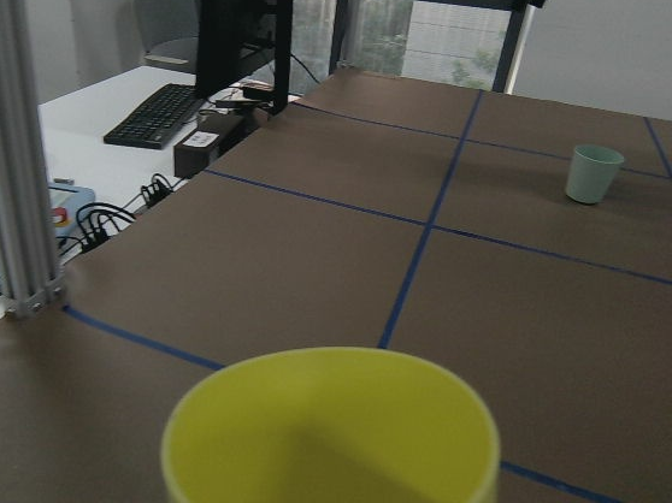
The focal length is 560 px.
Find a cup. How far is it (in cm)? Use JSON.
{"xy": [595, 165], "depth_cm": 91.6}
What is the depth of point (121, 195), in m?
1.041
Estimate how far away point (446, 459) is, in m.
0.158
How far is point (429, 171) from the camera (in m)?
1.029
